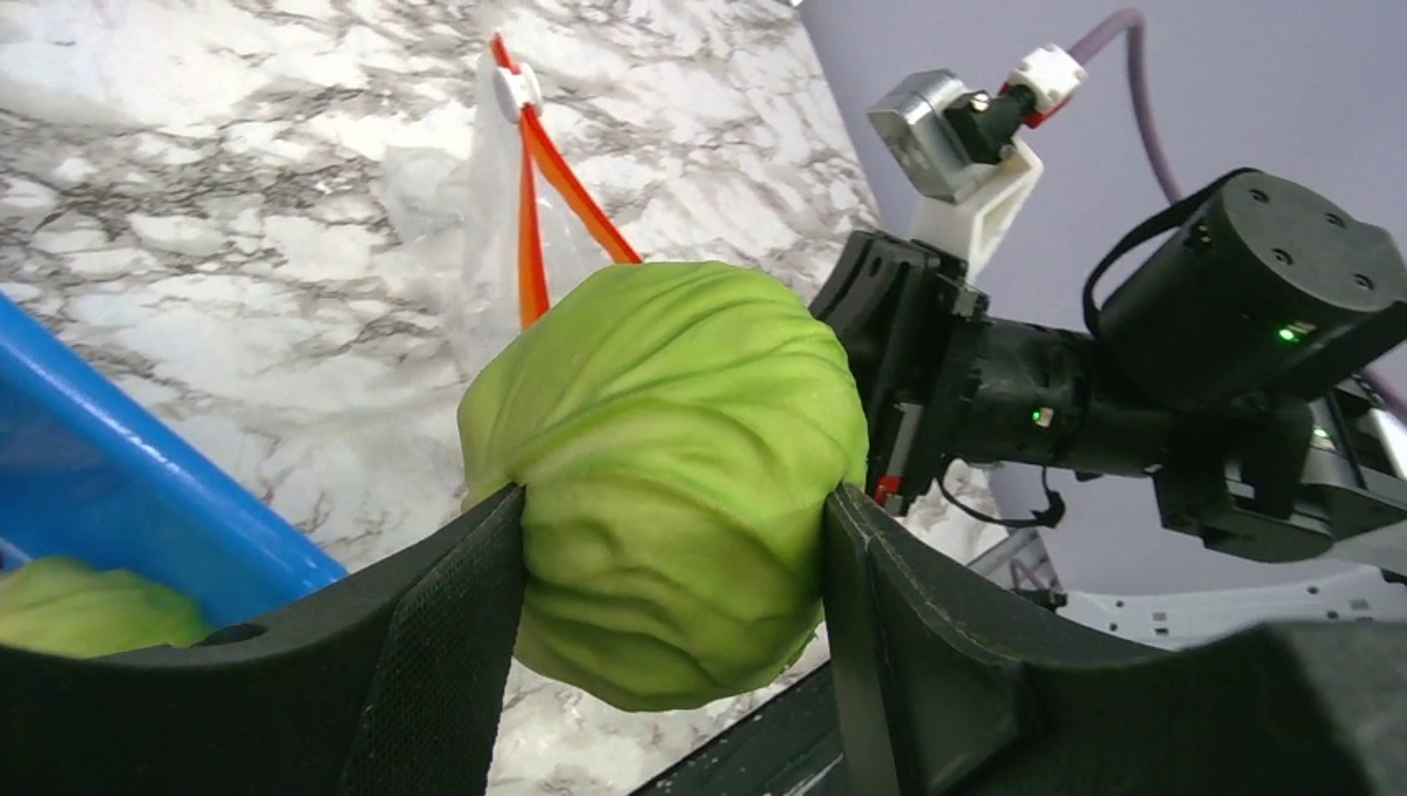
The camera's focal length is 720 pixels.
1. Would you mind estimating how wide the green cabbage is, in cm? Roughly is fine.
8
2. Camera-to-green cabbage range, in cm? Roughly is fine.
12
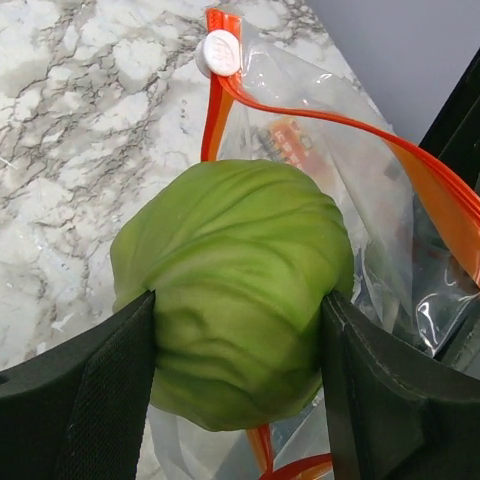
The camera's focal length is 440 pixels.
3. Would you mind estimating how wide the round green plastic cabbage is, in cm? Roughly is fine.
8
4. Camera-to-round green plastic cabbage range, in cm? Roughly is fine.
13
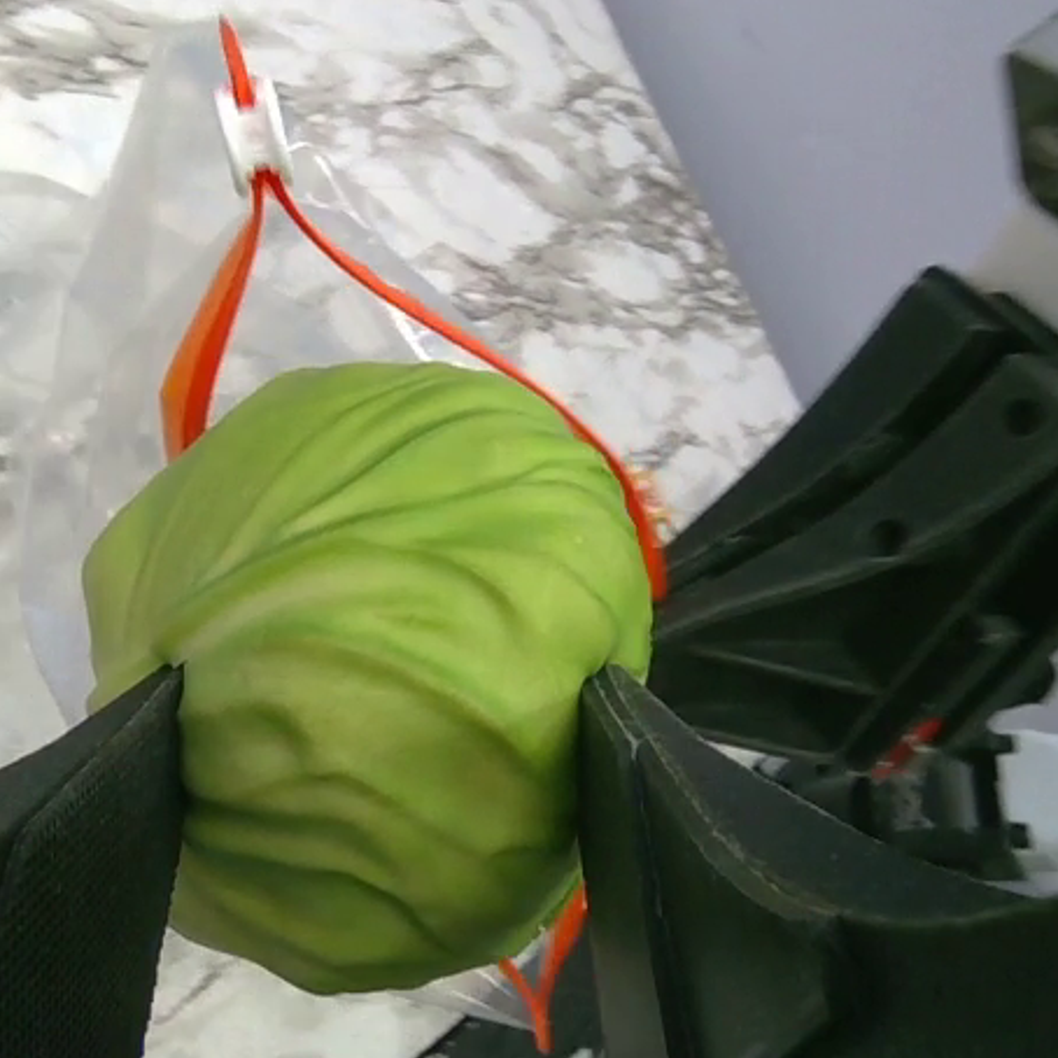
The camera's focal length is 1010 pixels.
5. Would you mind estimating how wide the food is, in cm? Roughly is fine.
8
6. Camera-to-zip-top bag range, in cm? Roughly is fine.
45
